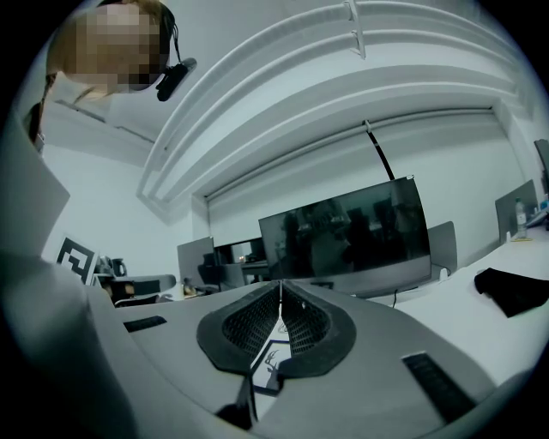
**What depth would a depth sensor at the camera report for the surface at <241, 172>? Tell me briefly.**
Looks like 44.7 in.

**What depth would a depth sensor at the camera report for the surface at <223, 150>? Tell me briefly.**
Looks like 40.8 in.

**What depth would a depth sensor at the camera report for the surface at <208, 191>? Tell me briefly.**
Looks like 52.6 in.

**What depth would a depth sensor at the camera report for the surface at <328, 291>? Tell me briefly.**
Looks like 3.2 in.

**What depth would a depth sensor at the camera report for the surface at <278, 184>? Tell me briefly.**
Looks like 40.3 in.

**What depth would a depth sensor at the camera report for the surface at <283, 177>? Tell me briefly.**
Looks like 39.6 in.

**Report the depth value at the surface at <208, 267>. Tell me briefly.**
30.4 in.

